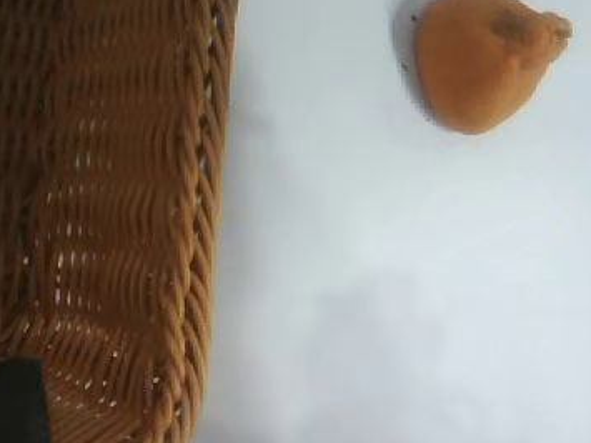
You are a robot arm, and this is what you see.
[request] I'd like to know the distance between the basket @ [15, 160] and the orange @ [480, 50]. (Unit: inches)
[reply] Best guess: 9.8 in.
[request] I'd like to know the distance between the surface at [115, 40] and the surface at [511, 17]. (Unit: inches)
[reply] Best guess: 9.5 in.
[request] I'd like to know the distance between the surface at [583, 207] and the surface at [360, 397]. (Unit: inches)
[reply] Best guess: 8.8 in.
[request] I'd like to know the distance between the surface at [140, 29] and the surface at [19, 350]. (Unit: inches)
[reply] Best guess: 4.7 in.
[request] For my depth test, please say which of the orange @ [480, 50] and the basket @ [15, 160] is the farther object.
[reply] My answer is the orange.
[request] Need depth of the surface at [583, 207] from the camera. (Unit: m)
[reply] Roughly 0.560 m.
